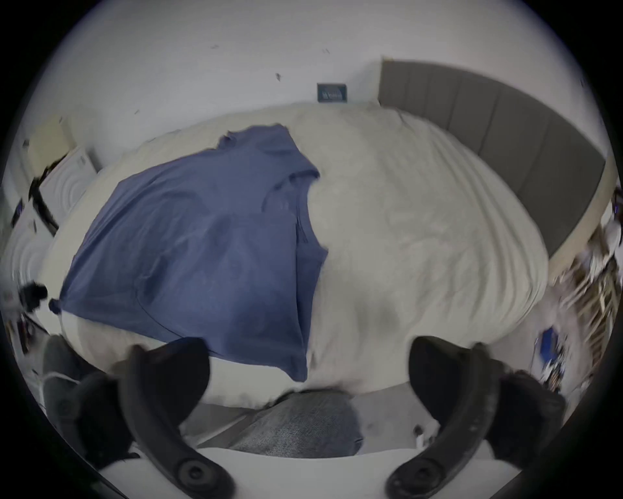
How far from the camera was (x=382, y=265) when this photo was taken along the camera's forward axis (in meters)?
0.209

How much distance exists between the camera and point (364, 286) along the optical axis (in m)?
0.196

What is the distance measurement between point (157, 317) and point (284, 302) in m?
0.170

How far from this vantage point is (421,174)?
315mm

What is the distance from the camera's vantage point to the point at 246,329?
0.571 ft

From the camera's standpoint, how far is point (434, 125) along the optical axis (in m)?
0.452

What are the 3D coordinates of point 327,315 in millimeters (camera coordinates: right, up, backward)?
(16, -67, -180)

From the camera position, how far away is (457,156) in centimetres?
34.7

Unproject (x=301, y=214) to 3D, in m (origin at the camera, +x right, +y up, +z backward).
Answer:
(-0.014, 0.050, -0.254)

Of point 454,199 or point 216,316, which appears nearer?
point 216,316

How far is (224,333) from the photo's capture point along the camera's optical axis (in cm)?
17.1

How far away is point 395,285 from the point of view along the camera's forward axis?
0.195 meters

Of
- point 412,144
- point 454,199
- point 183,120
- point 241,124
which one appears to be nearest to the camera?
point 454,199

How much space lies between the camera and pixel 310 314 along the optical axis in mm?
182

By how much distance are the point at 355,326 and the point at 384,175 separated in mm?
273

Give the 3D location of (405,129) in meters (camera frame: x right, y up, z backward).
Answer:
(0.307, 0.396, -0.470)

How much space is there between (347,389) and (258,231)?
0.216 meters

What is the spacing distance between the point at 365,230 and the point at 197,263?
8.90 inches

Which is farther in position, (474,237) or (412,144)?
(412,144)

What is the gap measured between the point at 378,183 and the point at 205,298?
0.318 m

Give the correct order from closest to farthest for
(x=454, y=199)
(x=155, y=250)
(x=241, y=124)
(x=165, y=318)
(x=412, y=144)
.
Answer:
(x=165, y=318) → (x=155, y=250) → (x=454, y=199) → (x=412, y=144) → (x=241, y=124)

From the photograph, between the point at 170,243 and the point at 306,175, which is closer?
the point at 170,243

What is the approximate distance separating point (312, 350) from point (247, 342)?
67mm
